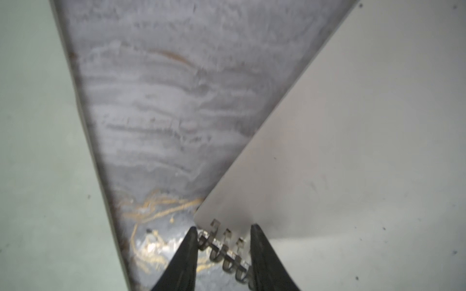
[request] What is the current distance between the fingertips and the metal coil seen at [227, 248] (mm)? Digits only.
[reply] 8
